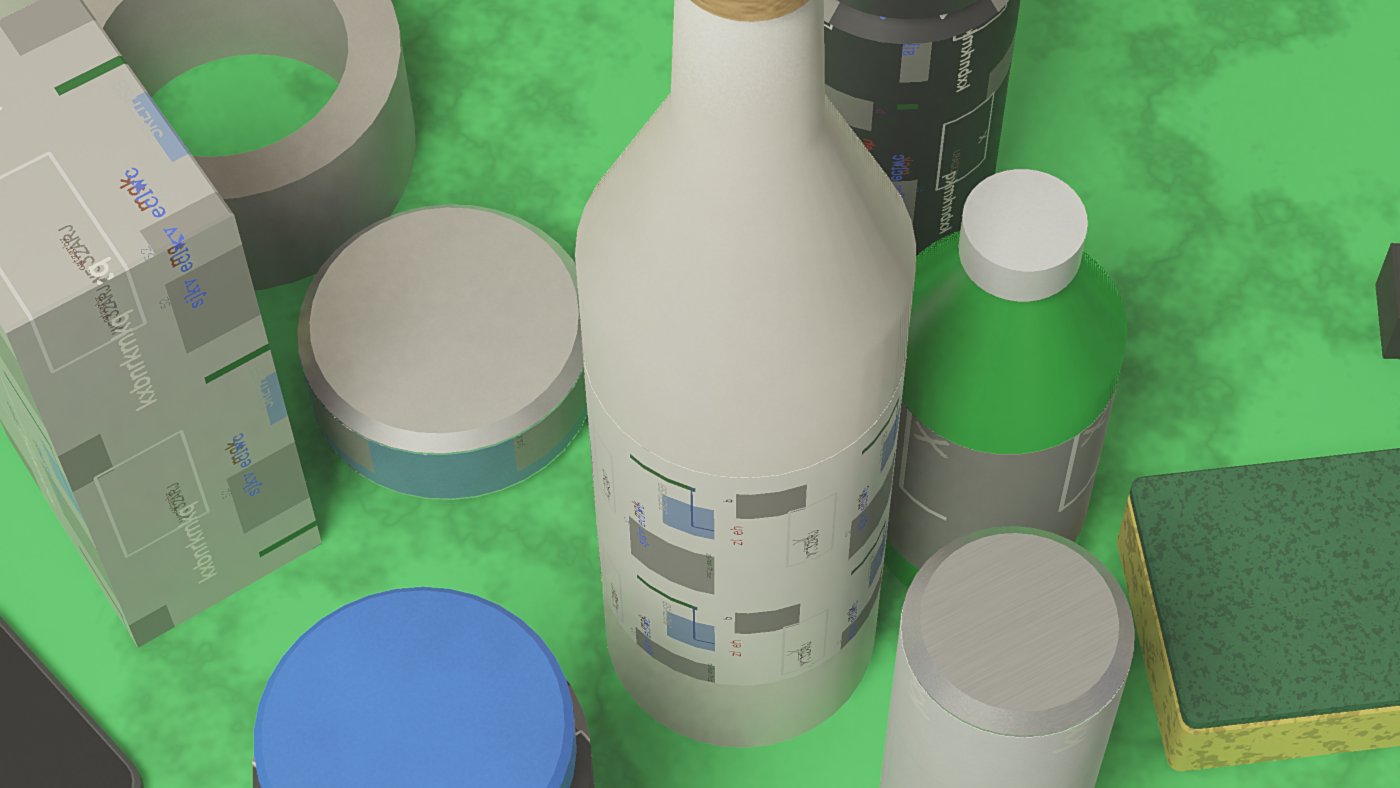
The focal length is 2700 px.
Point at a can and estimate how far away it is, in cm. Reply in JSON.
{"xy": [445, 351], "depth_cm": 76.7}
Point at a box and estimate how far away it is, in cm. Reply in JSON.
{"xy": [133, 336], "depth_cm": 64.7}
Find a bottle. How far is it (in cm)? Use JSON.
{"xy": [1004, 373], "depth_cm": 66.7}
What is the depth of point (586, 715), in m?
0.75
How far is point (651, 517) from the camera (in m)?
0.64
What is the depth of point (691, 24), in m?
0.52
